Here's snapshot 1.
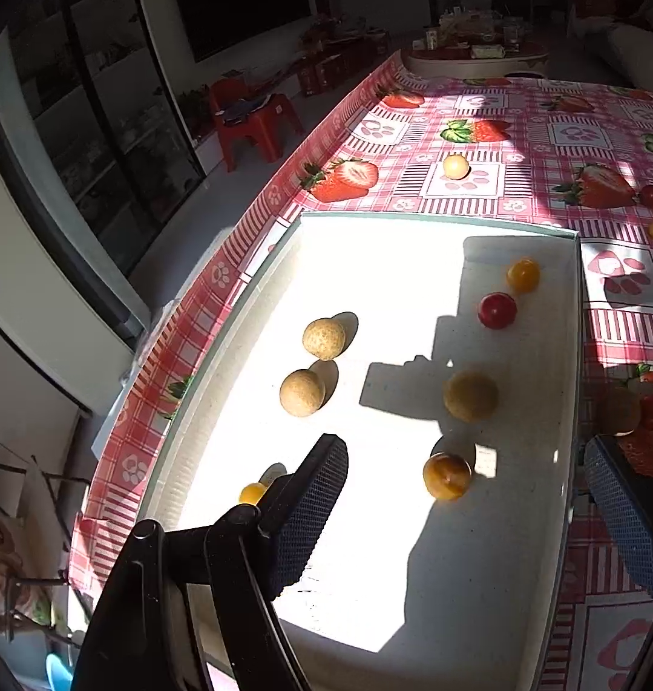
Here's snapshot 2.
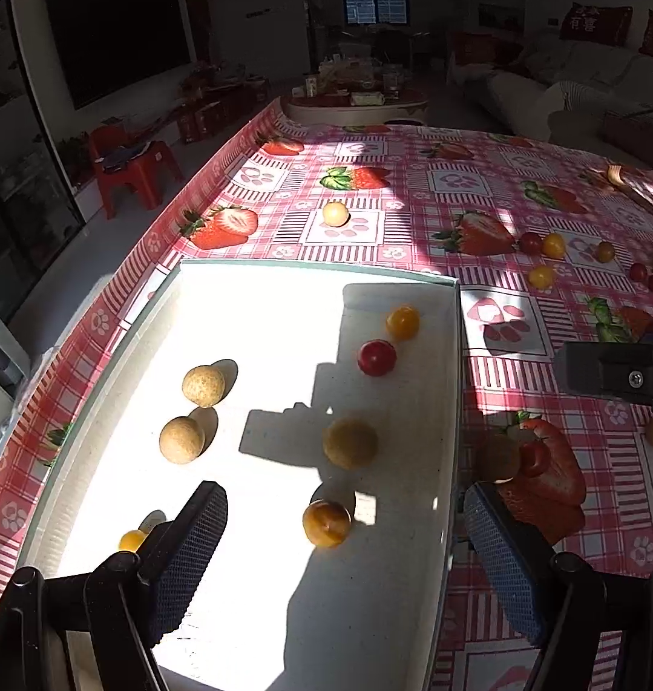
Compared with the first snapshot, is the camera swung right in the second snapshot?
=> yes
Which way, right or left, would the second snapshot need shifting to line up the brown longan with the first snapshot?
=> right
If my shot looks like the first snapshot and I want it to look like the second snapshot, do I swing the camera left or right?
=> right
